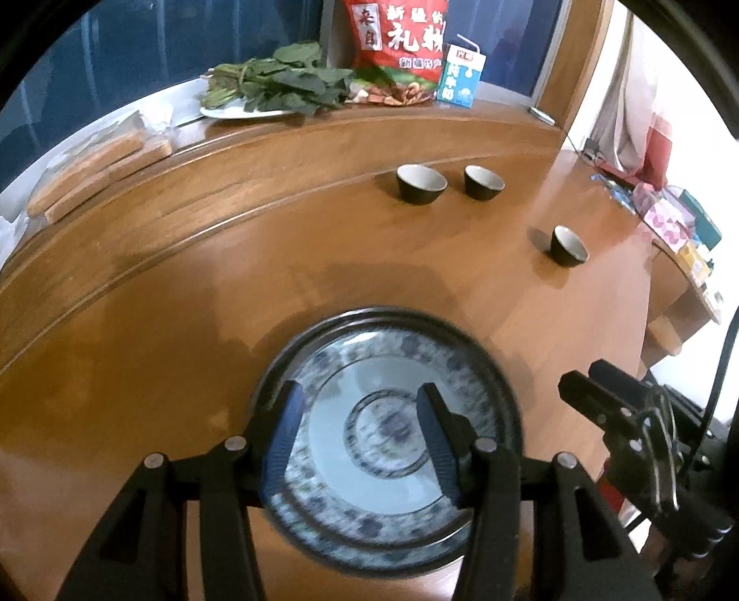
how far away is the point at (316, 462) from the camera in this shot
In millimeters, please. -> Around 143mm
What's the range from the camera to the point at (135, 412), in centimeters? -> Around 14.6cm
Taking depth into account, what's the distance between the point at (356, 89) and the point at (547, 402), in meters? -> Around 0.391m
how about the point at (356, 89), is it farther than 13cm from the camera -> Yes
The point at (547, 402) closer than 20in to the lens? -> Yes
